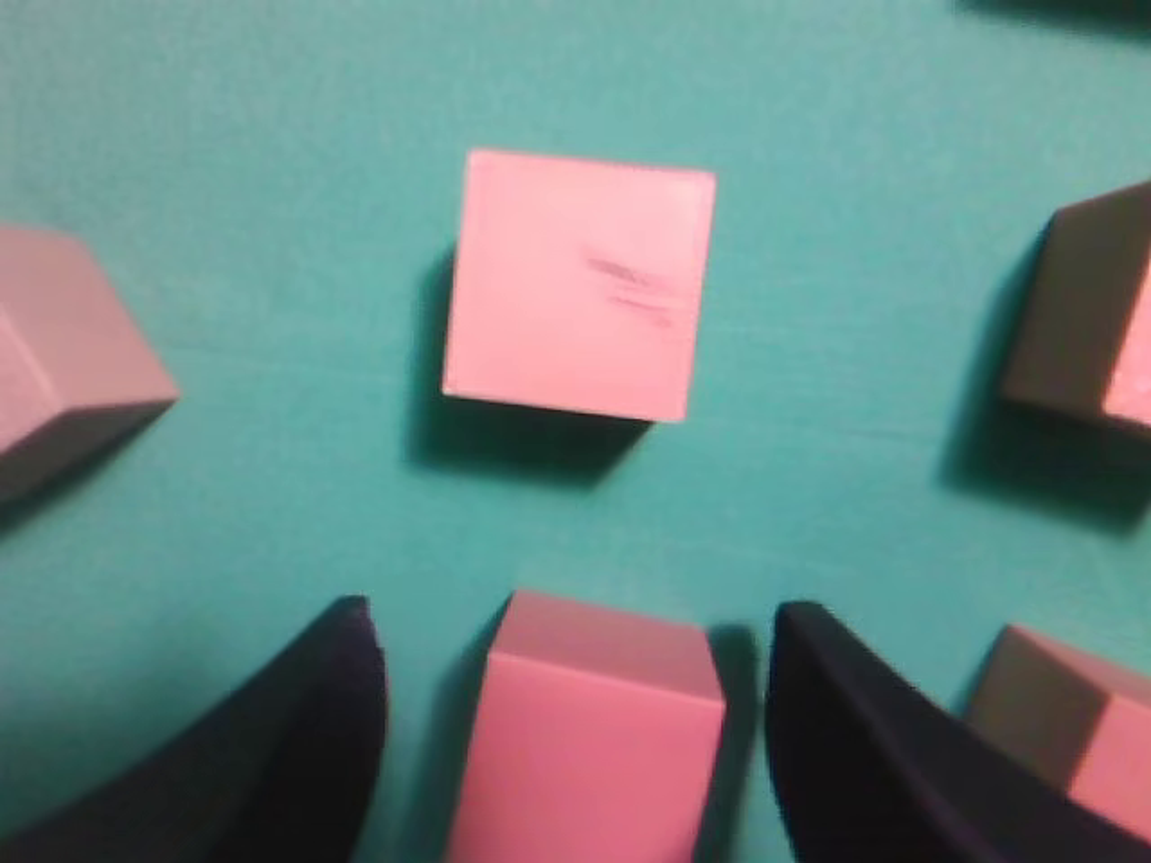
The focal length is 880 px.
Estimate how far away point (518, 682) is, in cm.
11.1
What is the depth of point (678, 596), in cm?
13.9
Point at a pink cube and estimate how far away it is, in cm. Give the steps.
Position in the image: (601, 700)
Edges: (476, 724), (710, 771)
Apparent size = sqrt((710 - 476)**2 + (771 - 724)**2) = 239 px
Actual size ~ 3.0 cm
Depth = focal length * actual size / apparent size = 880 * 3.0 / 239 = 11.0 cm
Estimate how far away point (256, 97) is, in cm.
13.6
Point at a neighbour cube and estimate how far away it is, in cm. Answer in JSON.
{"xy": [1081, 358], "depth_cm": 11.4}
